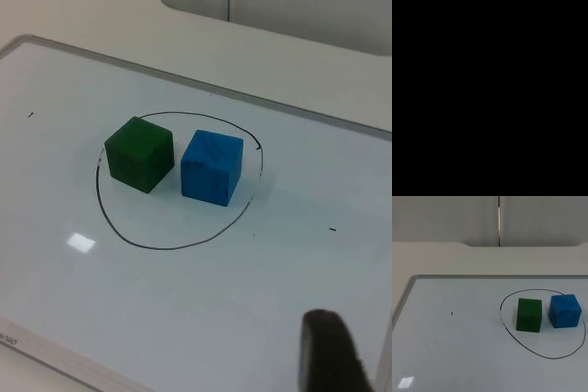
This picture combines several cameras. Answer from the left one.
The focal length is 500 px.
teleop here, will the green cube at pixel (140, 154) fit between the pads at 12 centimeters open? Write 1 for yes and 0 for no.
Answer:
1
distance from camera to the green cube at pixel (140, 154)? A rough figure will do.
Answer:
approx. 48 centimeters
